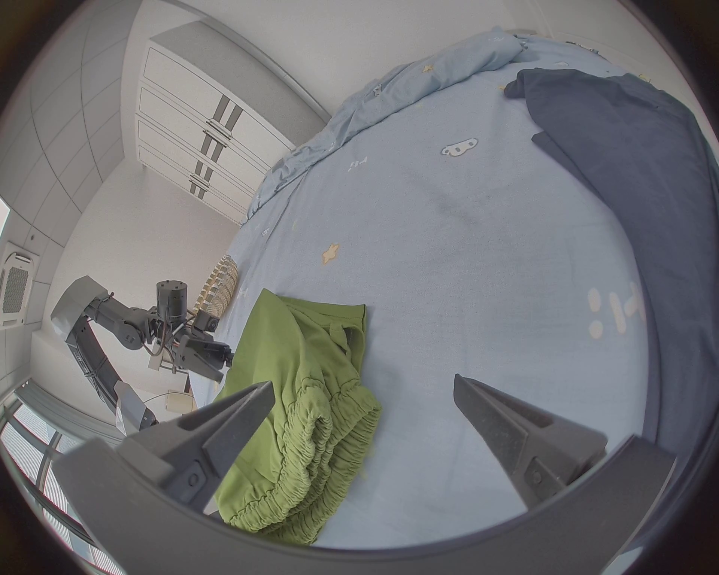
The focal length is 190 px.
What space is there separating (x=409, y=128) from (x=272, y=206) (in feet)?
2.116

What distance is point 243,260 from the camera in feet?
2.067

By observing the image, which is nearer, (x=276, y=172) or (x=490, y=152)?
(x=490, y=152)

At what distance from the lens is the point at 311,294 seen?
26.4 centimetres

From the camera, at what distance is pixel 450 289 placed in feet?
0.477

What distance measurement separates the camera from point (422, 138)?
0.269m

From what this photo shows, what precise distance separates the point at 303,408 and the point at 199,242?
9.217 ft

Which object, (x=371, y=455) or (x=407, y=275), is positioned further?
(x=407, y=275)

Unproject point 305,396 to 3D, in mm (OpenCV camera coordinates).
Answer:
(-34, 67, 109)

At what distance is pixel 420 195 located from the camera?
0.213 meters

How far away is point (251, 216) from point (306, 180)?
71.9 cm

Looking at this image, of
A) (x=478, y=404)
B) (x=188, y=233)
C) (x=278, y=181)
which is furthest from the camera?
(x=188, y=233)

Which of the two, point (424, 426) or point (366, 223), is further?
point (366, 223)

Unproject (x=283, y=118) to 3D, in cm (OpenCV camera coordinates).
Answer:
(-52.6, -117.8, 101.8)

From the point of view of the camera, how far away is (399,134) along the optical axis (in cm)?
32.8

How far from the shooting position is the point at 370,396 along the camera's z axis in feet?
0.426

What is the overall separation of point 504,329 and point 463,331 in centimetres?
2.8

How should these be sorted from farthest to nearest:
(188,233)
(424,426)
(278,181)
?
(188,233) > (278,181) > (424,426)

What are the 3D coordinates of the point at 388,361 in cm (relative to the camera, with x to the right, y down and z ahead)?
(2.4, 6.0, 15.3)

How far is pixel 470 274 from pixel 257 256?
21.91 inches

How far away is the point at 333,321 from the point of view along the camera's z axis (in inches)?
7.52

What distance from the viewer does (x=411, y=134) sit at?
297 mm

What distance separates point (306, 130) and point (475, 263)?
5.310ft
